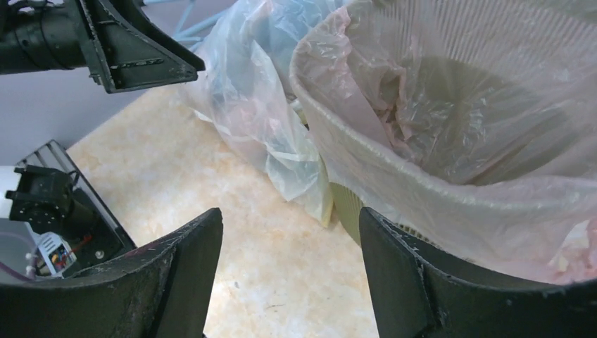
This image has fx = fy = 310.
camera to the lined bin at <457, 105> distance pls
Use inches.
15.7 in.
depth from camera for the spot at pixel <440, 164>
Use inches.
16.3 in.
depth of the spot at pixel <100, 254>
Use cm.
52.7 cm.
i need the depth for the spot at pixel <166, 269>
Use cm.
8.3 cm.
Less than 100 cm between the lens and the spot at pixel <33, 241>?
Yes.
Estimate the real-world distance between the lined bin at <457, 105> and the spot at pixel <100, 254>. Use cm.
61.6 cm.
